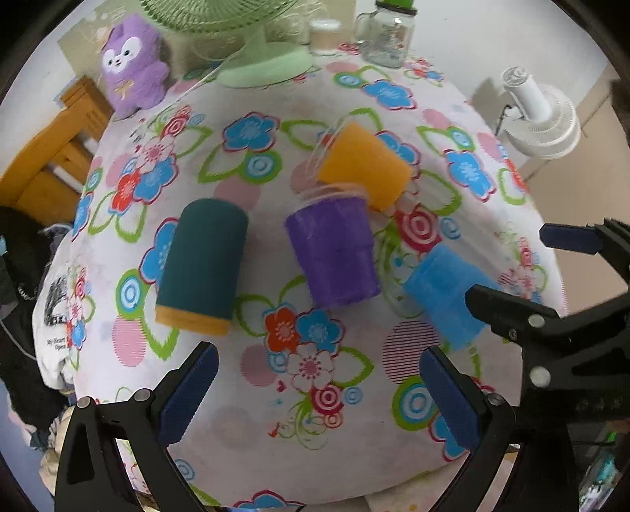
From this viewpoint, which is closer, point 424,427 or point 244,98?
point 424,427

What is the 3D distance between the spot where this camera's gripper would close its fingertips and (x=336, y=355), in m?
0.081

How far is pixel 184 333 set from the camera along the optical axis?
0.204 meters

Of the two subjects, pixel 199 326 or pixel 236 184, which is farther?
pixel 236 184

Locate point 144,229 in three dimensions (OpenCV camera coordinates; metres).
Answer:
(-0.205, -0.054, 0.230)

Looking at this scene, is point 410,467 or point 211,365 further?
point 410,467

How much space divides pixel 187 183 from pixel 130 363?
219mm

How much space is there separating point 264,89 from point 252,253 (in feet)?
0.903

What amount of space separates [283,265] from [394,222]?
118mm

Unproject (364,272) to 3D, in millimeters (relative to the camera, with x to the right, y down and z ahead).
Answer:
(32, -2, 165)

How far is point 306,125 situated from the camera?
26.5 centimetres

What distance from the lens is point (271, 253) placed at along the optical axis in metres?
0.223

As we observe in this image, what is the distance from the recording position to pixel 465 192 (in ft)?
0.802

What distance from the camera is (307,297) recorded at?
0.701ft

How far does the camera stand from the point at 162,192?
0.242 metres

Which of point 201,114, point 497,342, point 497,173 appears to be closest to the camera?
point 497,342

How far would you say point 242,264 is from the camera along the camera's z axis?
0.221m

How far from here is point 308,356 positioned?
0.660ft

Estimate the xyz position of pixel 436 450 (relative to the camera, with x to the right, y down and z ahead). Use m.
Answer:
(0.122, 0.179, 0.175)

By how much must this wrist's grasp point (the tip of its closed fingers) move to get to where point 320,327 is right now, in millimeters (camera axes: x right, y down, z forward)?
(3, 12, 77)

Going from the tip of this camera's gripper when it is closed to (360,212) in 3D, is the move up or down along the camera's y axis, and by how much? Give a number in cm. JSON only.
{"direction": "up", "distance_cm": 7.9}

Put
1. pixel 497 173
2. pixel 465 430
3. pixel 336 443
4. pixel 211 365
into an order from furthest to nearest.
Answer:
pixel 497 173
pixel 336 443
pixel 211 365
pixel 465 430

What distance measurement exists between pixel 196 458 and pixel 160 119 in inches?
18.99

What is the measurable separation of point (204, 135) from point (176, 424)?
33.1 cm

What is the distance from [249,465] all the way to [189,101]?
20.23 inches

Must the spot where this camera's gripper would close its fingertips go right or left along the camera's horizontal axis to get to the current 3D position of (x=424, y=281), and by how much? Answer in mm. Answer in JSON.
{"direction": "right", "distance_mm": 83}

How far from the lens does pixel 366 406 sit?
0.190 metres
